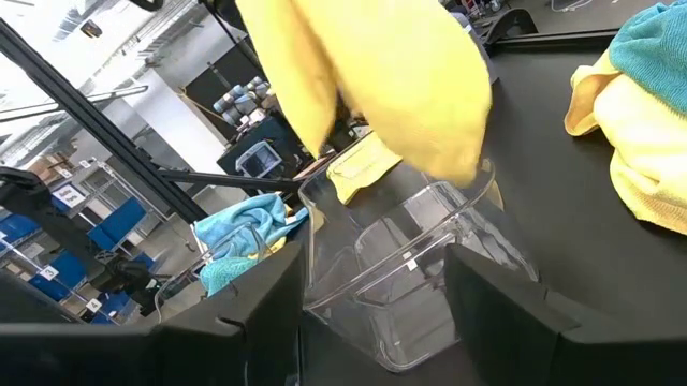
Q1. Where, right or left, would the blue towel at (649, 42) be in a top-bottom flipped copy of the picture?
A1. right

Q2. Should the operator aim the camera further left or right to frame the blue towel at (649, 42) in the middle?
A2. right

